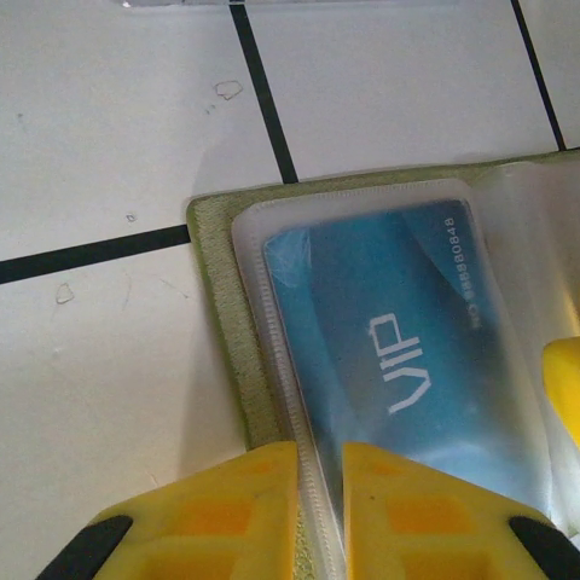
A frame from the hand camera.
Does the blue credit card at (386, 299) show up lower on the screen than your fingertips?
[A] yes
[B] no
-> [B] no
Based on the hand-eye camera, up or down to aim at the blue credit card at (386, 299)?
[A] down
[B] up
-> [B] up
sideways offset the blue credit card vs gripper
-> 1.5 cm right
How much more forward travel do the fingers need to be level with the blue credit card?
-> 2.3 cm
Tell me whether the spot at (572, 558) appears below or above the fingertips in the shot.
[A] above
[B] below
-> [B] below
